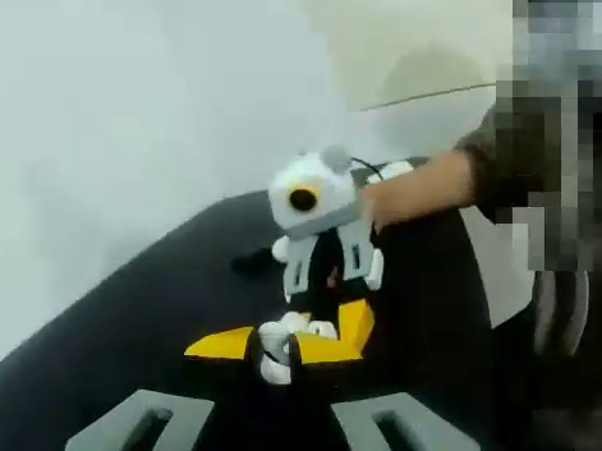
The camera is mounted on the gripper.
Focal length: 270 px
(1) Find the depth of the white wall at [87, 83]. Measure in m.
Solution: 0.468 m or so.
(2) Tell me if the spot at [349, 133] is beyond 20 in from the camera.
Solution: Yes
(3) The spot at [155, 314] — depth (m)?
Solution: The spot at [155, 314] sits about 0.316 m away.
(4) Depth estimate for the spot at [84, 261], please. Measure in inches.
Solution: The spot at [84, 261] sits about 18.9 in away.
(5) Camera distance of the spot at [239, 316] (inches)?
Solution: Looks like 10.9 in.
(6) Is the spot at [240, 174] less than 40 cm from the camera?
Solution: No
